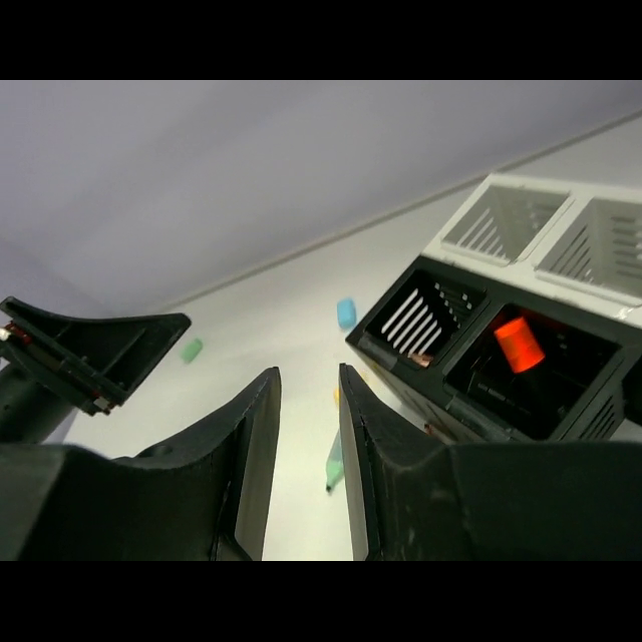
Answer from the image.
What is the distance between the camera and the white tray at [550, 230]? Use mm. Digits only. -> 295
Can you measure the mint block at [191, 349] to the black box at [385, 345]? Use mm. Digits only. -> 486
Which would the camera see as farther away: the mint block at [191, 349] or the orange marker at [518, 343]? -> mint block
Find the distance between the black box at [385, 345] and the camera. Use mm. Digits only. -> 318
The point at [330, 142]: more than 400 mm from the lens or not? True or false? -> True.
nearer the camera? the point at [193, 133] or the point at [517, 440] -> point at [517, 440]
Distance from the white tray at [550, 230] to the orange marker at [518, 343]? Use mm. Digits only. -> 94
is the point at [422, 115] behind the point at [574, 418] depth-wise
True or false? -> True.
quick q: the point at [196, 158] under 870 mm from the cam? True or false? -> True.
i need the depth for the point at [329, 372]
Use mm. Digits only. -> 516
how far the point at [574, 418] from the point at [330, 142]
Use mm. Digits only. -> 512
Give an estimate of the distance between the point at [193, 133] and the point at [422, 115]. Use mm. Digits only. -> 341
